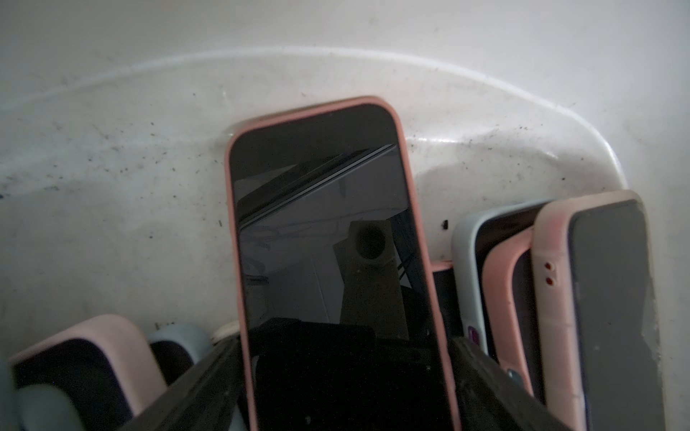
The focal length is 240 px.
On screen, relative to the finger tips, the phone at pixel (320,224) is higher.
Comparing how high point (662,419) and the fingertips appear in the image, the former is lower.
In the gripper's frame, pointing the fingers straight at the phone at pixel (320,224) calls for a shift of 0.9 cm to the left and 4.3 cm up.
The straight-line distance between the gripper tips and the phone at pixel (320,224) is 4.8 cm.
